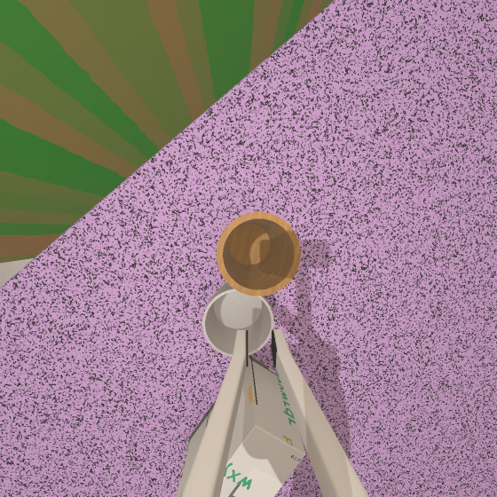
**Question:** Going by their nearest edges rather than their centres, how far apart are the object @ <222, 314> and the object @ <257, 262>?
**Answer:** 0.9 centimetres

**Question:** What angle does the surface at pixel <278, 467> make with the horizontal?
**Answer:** 0°

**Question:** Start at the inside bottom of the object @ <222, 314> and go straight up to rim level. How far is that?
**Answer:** 4.0 centimetres

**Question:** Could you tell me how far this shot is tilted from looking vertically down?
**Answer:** 7°

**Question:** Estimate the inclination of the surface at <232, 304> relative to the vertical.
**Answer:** 90°

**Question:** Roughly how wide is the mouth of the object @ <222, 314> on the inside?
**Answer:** 5.7 centimetres

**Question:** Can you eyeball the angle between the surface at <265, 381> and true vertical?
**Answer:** 0°

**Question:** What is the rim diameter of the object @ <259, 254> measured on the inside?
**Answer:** 4.4 centimetres

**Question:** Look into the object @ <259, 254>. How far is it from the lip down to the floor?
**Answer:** 8.4 centimetres

